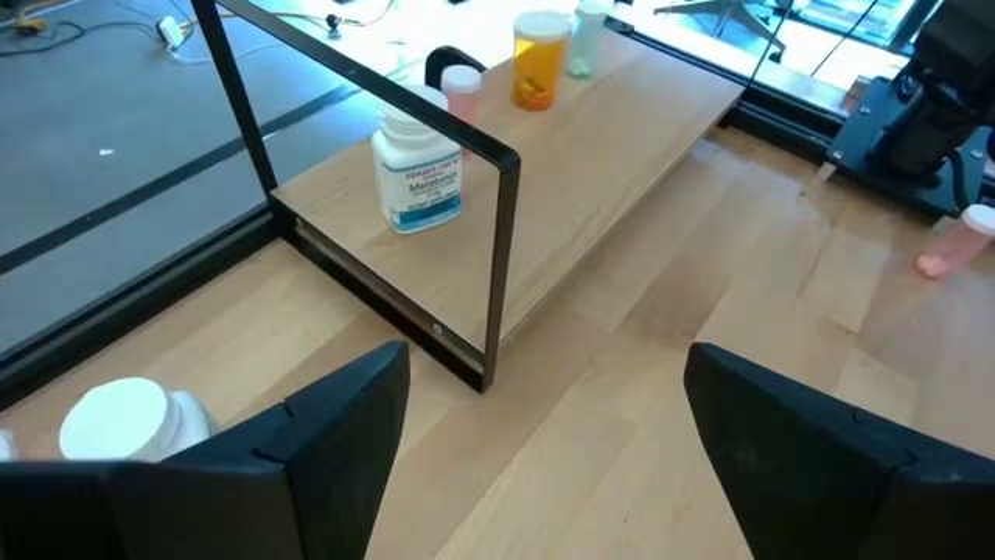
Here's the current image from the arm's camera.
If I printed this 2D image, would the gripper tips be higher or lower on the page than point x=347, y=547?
higher
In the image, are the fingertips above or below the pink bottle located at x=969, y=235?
below
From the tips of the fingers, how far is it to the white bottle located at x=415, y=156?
about 21.9 centimetres
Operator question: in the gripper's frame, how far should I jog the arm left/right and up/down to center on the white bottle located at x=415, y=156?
left by 6.2 centimetres / up by 2.5 centimetres
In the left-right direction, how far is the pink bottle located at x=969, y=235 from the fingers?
right by 34.9 centimetres
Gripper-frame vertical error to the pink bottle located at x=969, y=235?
down by 4.0 centimetres
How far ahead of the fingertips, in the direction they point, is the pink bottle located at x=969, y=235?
about 27.8 centimetres
